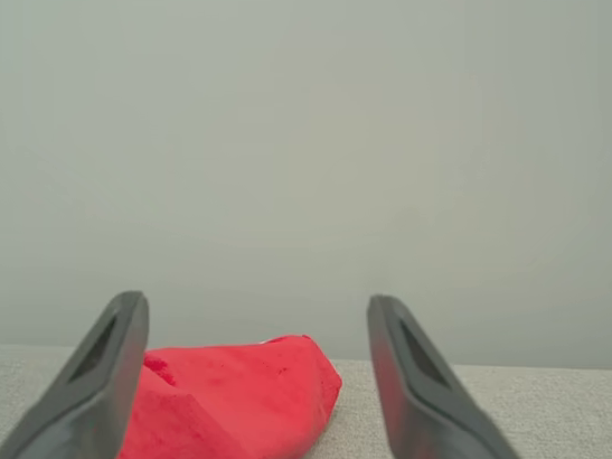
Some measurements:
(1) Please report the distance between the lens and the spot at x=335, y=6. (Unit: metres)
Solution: 0.564 metres
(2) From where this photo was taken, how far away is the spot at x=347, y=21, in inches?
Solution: 22.4 inches
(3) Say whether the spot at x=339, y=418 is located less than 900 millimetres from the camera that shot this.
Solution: yes
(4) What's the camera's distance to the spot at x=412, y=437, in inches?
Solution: 3.2 inches
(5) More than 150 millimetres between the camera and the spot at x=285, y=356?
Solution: yes
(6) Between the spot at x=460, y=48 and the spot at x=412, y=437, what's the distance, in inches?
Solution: 21.1 inches
